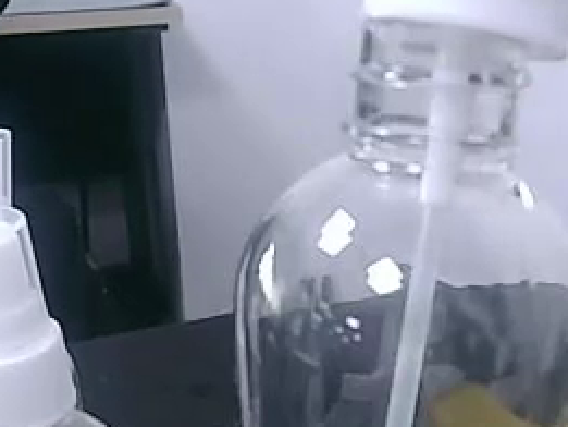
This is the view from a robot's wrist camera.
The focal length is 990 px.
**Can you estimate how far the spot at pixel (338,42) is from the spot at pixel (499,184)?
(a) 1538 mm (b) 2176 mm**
a

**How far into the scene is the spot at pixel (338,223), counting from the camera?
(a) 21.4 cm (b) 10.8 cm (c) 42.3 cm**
b

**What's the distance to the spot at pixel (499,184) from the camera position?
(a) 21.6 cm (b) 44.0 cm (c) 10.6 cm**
c

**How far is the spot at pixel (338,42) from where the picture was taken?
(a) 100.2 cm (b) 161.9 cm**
b

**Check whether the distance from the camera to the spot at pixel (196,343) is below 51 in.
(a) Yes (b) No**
a

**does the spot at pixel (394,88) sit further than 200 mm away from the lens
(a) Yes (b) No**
b

